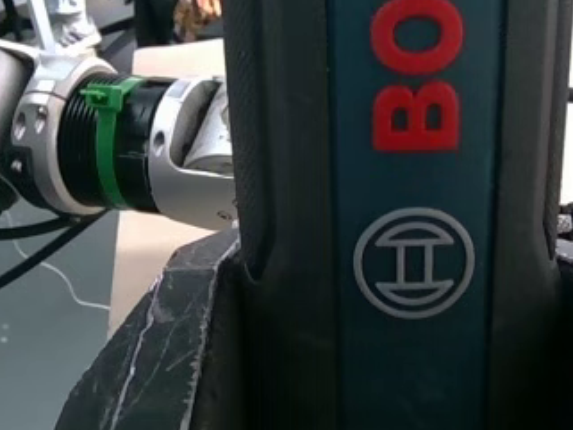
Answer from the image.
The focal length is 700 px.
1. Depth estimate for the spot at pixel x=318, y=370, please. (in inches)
About 3 in.
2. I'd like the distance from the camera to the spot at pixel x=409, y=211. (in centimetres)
About 6 cm.
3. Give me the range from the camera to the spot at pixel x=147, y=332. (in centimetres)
About 7 cm.
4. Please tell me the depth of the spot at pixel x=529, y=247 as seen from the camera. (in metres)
About 0.07 m.
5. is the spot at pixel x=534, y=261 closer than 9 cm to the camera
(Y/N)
Y.
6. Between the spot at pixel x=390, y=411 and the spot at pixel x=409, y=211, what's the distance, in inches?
About 1 in.
